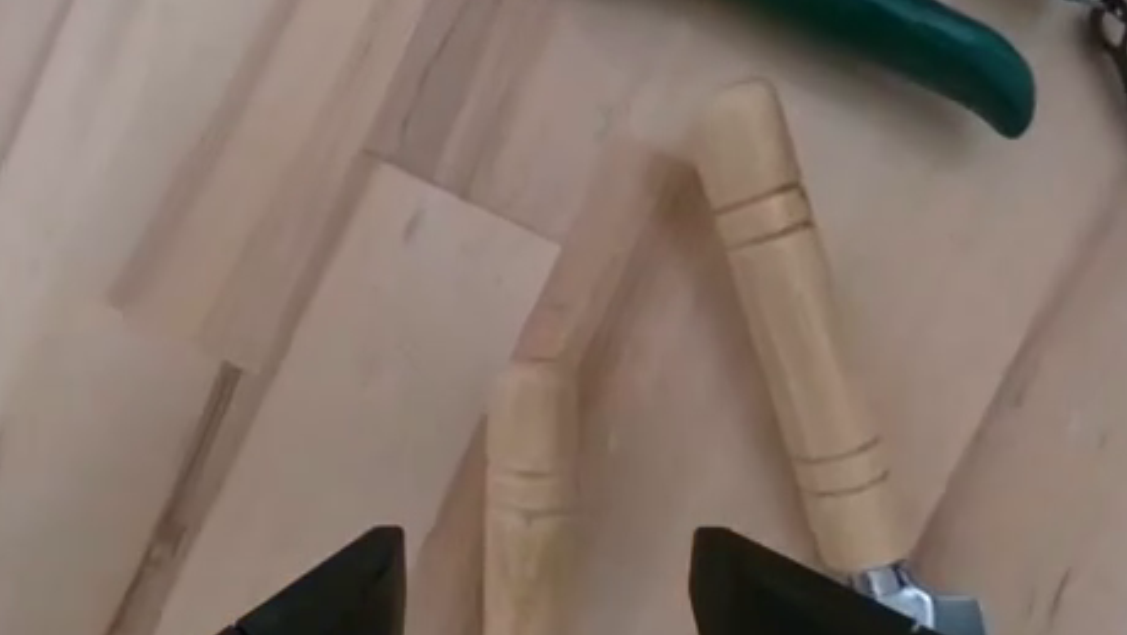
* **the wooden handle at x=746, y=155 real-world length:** 9.1cm.
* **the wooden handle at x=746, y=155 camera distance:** 13.9cm.
